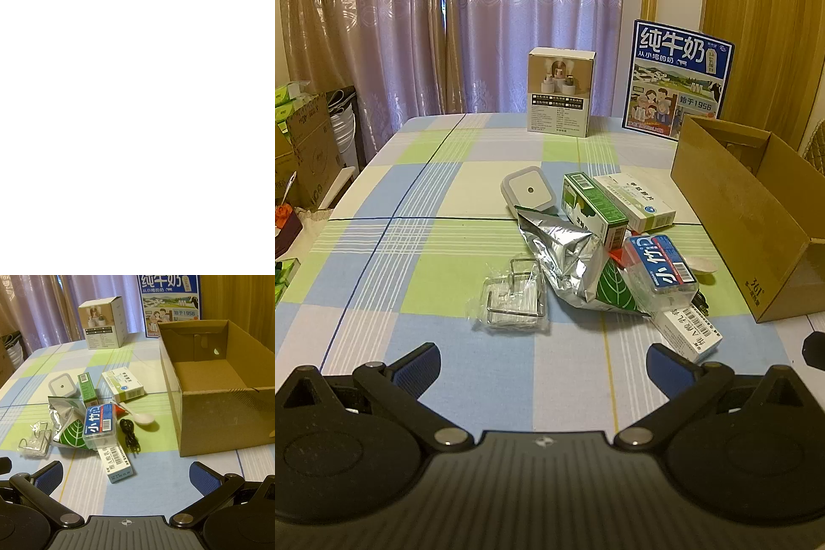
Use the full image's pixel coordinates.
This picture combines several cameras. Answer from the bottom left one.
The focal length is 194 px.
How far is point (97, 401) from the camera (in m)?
0.405
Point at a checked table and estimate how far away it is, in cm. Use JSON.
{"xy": [80, 485], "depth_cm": 30.4}
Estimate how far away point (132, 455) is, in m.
0.336
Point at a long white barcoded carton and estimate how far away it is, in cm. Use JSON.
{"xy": [117, 463], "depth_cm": 29.6}
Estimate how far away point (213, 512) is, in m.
0.061
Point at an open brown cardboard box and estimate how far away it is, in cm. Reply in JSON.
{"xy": [230, 408], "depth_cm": 23.9}
